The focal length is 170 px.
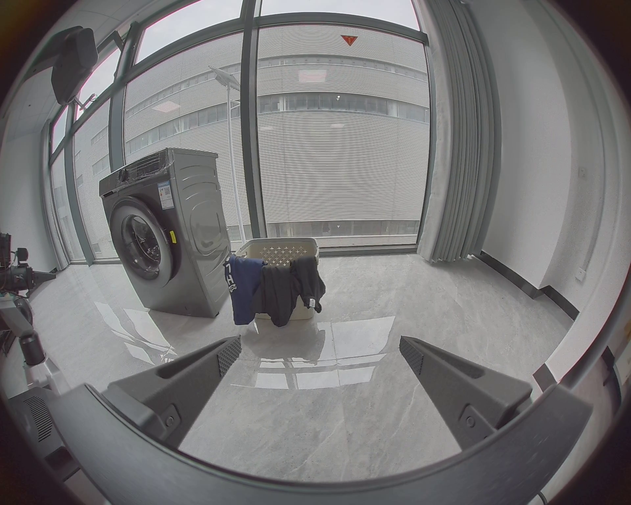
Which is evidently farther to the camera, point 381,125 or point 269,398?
point 381,125

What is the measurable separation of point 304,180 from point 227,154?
0.641 metres

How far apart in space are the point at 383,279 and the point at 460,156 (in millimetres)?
1103

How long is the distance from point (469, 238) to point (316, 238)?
1.387 m

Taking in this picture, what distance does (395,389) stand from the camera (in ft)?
1.591

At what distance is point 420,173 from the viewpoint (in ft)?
4.196

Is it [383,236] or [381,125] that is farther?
[383,236]

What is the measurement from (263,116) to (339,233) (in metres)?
1.135

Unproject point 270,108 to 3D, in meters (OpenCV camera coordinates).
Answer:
(-0.338, -1.076, 1.019)

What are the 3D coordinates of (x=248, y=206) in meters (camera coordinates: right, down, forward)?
(-0.490, -0.334, 1.176)

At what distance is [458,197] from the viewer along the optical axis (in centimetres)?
104.6

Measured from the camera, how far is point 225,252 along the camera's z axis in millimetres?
965

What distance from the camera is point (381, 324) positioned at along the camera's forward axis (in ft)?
2.563

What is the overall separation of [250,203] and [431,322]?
4.476 ft

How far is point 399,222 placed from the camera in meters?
1.466

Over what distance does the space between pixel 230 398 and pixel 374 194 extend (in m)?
1.571

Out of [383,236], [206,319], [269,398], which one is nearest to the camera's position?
[269,398]

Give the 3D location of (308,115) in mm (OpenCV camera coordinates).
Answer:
(-54, -1023, 1064)

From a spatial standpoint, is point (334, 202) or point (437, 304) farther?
point (334, 202)

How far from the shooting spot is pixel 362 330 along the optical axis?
753 mm

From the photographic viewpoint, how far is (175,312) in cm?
79.1

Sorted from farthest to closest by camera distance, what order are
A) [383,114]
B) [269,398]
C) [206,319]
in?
[383,114], [206,319], [269,398]

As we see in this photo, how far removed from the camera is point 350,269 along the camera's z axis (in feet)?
4.182
